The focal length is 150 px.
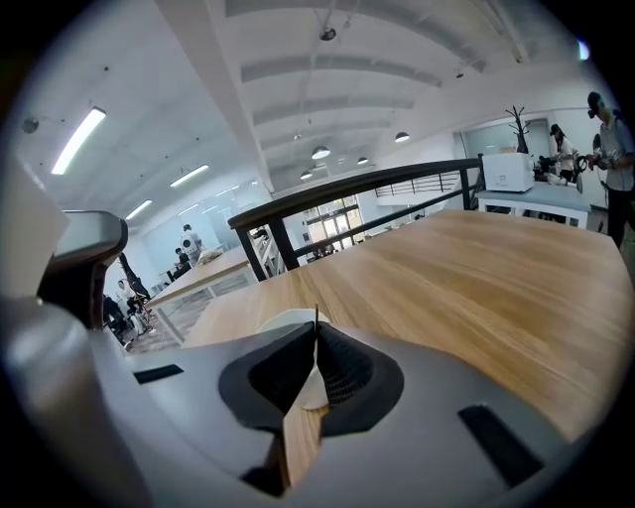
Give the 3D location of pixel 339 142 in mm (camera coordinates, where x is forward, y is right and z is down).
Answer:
(5241, 873, -4409)

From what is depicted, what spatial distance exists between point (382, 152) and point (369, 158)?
646 millimetres

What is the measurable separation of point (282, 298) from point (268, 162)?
20.971 ft

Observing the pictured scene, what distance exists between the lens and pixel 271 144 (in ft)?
13.615

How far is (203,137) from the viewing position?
2641 mm

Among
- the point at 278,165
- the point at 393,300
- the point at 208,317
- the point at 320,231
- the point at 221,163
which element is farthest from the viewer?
the point at 320,231

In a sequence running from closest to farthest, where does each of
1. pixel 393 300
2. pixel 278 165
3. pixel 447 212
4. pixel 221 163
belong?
pixel 393 300, pixel 447 212, pixel 221 163, pixel 278 165

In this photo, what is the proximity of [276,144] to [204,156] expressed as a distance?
2.268 metres

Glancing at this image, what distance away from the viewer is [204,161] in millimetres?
3476

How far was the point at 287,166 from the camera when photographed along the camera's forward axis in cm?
592.9

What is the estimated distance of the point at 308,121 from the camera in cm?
356.2

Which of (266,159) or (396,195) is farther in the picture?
(396,195)

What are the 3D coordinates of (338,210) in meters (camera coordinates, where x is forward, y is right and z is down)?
(6.928, 0.978, -1.929)

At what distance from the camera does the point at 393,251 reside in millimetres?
428

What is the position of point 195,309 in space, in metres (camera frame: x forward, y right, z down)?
(2.278, -2.321, 1.096)

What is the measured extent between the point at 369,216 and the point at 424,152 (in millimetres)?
3521

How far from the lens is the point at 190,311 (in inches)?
89.84

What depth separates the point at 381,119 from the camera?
13.469 ft

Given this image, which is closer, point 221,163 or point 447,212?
point 447,212

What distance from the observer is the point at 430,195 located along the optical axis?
4.508 meters

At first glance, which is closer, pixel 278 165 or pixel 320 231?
pixel 278 165

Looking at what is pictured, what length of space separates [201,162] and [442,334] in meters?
5.686

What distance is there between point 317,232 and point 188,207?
5403 mm
